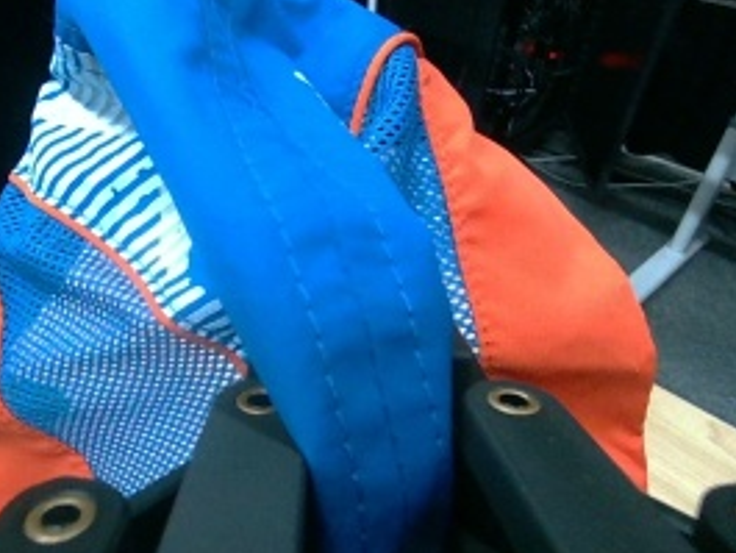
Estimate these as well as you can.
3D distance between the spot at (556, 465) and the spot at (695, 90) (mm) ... 2162
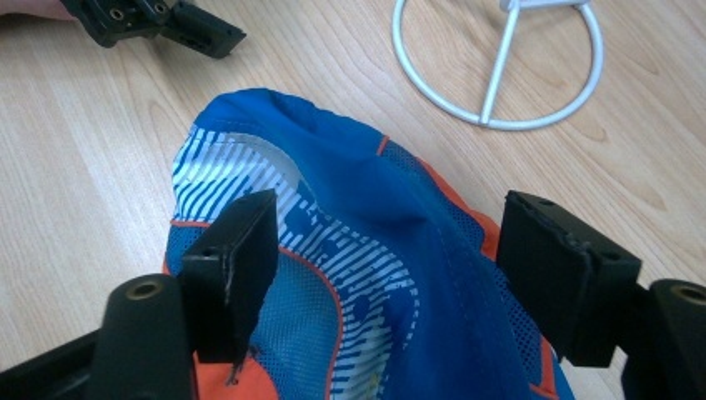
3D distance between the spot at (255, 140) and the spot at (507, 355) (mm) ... 117
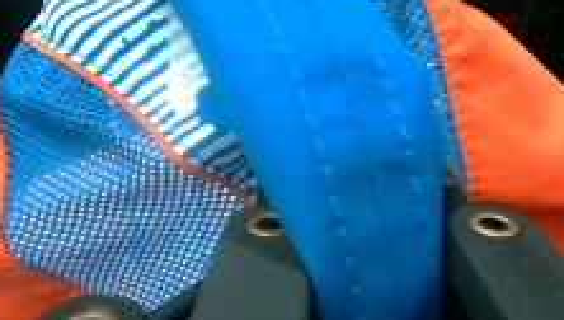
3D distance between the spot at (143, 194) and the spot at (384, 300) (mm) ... 50
